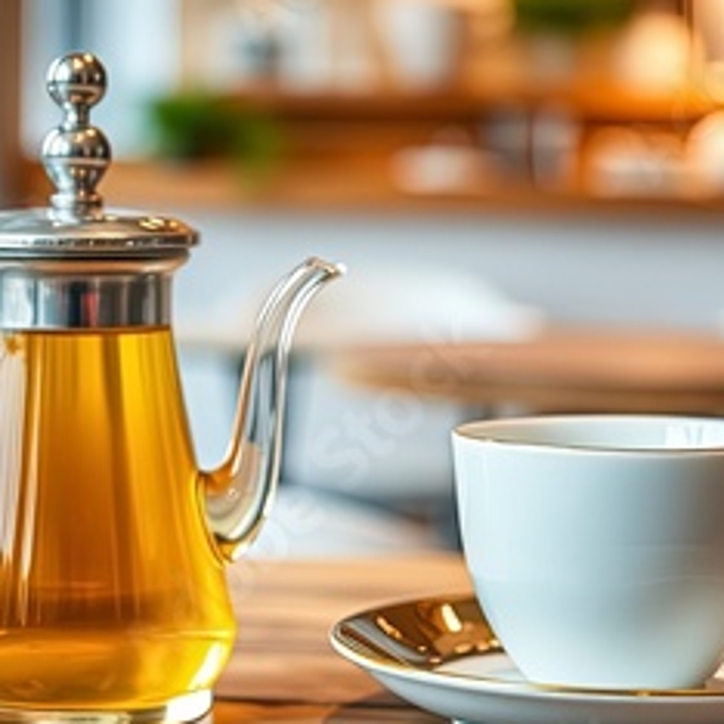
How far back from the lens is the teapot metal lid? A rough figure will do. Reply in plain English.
That's 1.00 metres.
